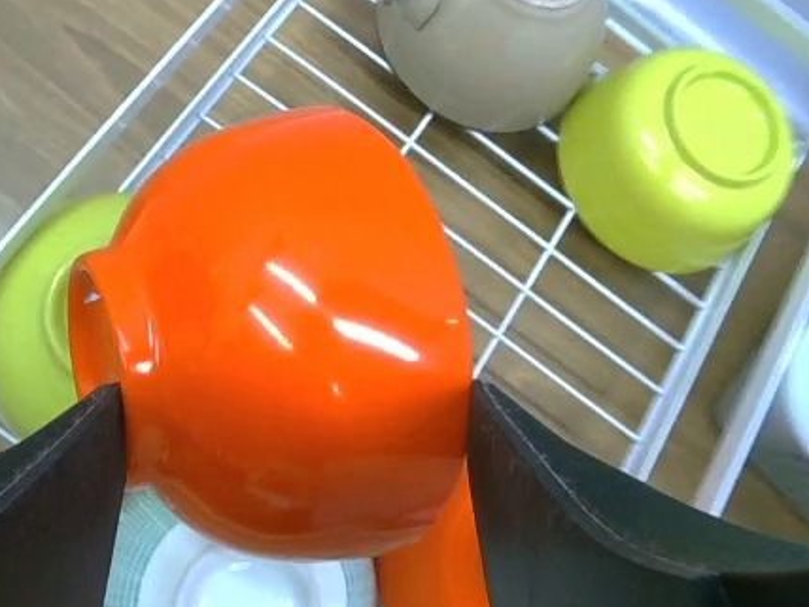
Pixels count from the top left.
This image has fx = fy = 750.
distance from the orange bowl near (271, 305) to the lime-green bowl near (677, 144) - 267 mm
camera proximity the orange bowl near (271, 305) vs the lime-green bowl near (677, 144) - the orange bowl
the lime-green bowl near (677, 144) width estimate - 102 mm
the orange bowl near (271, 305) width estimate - 64 mm
